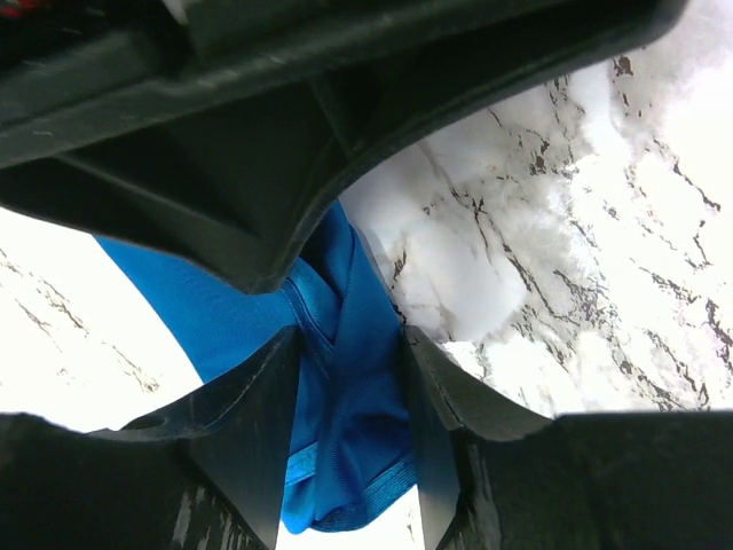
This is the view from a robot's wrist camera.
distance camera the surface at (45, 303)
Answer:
19.1 centimeters
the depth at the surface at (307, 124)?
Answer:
6.7 centimeters
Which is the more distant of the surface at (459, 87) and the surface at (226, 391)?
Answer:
the surface at (226, 391)
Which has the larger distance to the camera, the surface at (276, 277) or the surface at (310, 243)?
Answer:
the surface at (310, 243)
